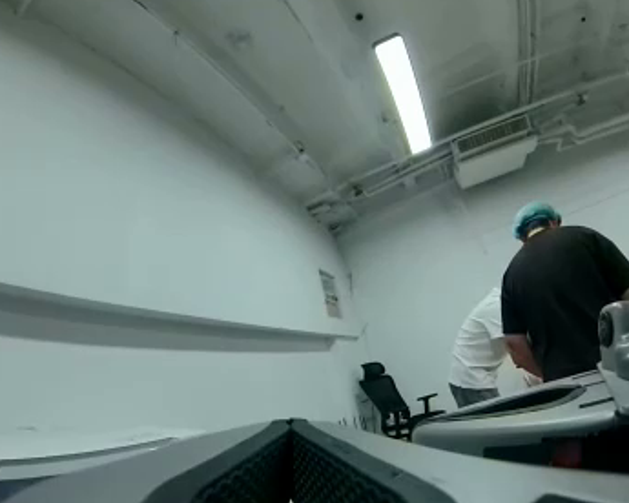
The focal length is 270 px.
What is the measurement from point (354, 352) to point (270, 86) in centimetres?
288.7

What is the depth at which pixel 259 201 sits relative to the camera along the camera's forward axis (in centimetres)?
242.3

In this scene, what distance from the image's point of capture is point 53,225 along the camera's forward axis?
2.715ft

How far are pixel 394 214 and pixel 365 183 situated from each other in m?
0.720

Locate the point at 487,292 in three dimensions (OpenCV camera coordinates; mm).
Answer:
(2015, 425, 2939)

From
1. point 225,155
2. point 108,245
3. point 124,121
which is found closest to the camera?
point 108,245

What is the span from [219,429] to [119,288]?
3.105 ft

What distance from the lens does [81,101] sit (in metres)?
1.108

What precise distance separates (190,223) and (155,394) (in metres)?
0.987

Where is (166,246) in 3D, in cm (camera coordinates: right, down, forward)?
(-77.3, -4.0, 132.7)

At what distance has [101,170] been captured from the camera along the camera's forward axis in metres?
1.116

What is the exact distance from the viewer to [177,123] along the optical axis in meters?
1.801

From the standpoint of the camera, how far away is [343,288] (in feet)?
11.354

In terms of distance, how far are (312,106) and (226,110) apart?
0.782 metres

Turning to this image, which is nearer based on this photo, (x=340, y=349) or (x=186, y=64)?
(x=186, y=64)

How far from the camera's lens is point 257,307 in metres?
1.817

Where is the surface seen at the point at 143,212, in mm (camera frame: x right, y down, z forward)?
(-875, -225, 1266)

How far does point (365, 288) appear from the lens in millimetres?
3631

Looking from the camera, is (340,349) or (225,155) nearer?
(225,155)

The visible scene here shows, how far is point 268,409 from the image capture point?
1.681 meters

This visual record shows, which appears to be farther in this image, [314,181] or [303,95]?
[314,181]

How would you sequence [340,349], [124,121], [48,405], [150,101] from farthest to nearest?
[340,349] > [150,101] > [124,121] > [48,405]

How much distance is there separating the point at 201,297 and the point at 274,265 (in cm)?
88.0
